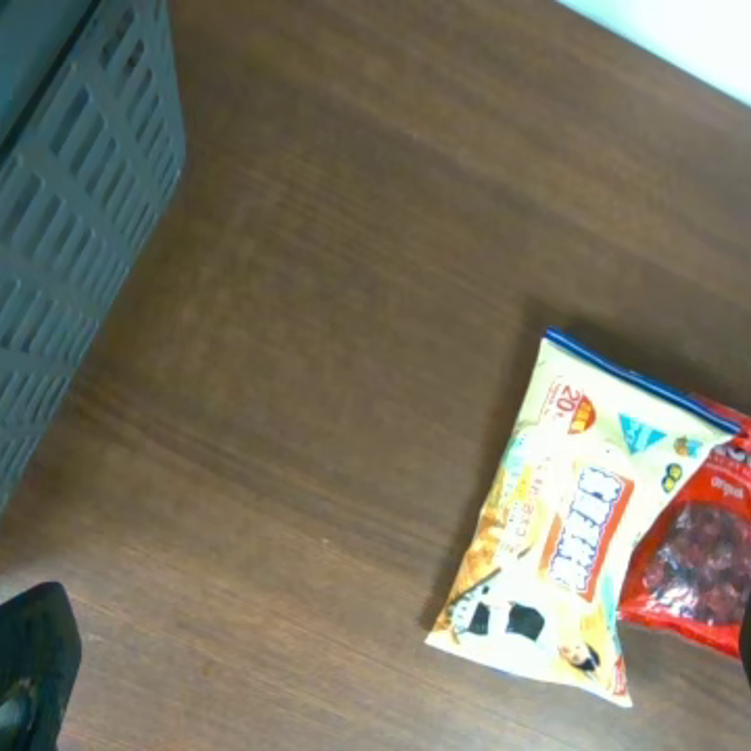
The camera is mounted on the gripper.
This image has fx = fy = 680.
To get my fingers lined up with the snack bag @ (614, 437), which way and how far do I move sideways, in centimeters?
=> The left-right offset of the snack bag @ (614, 437) with respect to the end effector is 12.6cm to the right.
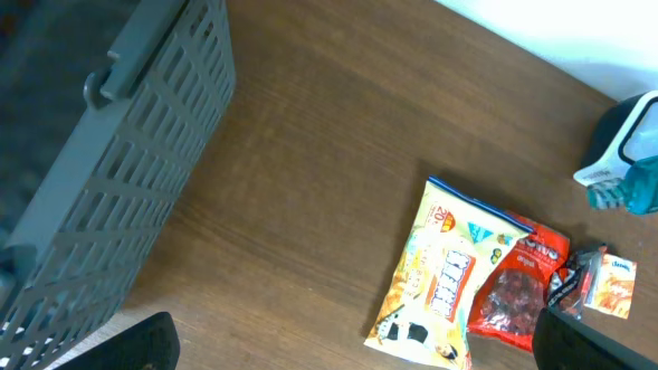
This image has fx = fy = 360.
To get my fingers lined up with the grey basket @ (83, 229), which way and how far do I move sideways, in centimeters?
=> The left-right offset of the grey basket @ (83, 229) with respect to the end effector is 17.9cm to the left.
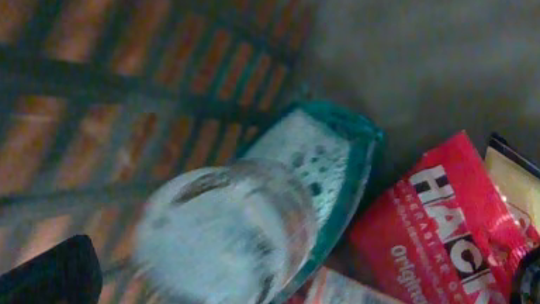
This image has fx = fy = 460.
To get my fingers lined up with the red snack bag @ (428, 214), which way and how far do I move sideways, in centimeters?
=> The left-right offset of the red snack bag @ (428, 214) with respect to the end effector is 5.1cm to the right.
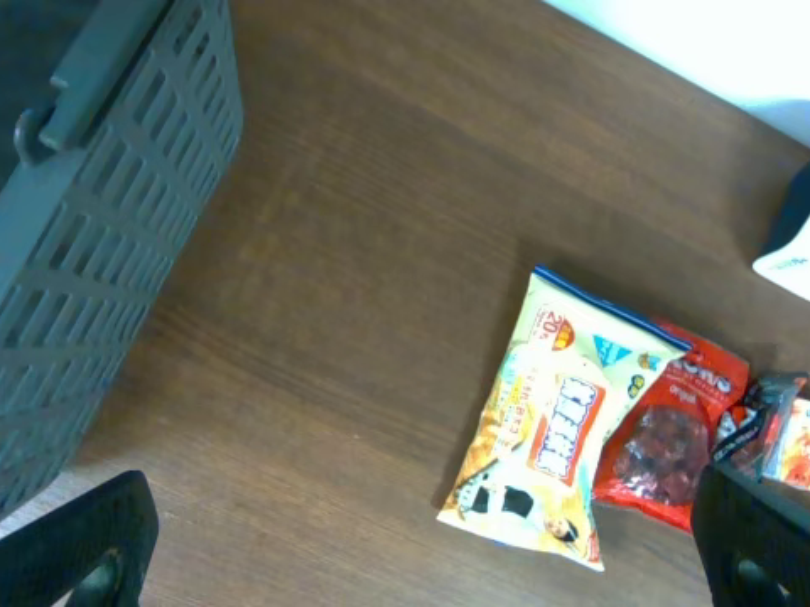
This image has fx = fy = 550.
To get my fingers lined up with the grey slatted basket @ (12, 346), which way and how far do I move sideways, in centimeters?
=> The left-right offset of the grey slatted basket @ (12, 346) with respect to the end effector is 17.9cm to the left.
